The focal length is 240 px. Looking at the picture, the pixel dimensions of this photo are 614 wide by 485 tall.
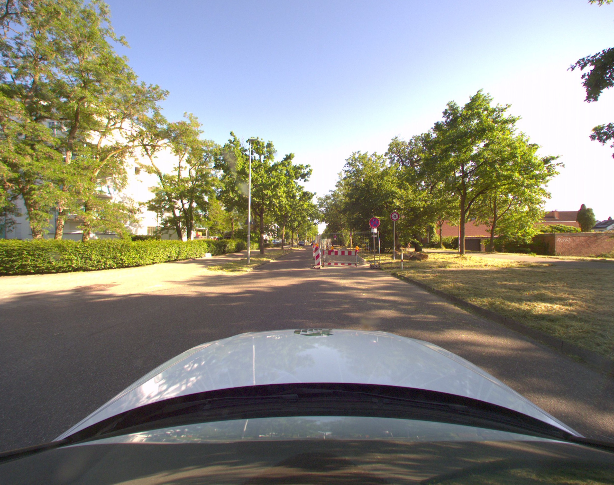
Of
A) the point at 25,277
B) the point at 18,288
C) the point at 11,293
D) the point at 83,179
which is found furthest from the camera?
the point at 83,179

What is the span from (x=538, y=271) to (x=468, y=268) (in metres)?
2.73

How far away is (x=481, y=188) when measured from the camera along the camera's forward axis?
15950 millimetres

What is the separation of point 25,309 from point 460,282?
1214 cm

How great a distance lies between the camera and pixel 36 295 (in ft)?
24.9

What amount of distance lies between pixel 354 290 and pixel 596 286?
656 centimetres

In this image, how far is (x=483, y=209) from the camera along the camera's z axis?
24.7 m

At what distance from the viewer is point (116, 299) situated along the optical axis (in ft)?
22.7

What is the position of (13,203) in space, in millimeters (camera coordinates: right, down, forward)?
(-16532, -2165, 13448)

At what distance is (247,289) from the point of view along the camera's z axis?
7911 mm

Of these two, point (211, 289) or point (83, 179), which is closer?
point (211, 289)

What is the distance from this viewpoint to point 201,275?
1158 centimetres

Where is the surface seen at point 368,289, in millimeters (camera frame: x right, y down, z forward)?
(1956, 1458, 7521)

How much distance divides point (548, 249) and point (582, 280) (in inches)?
820

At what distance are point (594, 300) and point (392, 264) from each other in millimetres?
8426

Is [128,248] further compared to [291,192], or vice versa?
[291,192]

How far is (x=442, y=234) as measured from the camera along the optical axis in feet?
137

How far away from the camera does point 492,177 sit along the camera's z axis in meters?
13.8

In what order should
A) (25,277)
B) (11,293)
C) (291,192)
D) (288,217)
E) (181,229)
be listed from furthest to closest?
(288,217), (181,229), (291,192), (25,277), (11,293)

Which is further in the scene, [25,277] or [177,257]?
[177,257]

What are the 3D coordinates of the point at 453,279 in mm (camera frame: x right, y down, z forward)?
(4948, 1241, 7947)

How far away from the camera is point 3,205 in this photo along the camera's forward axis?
52.7 feet

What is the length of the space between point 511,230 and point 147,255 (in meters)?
34.0
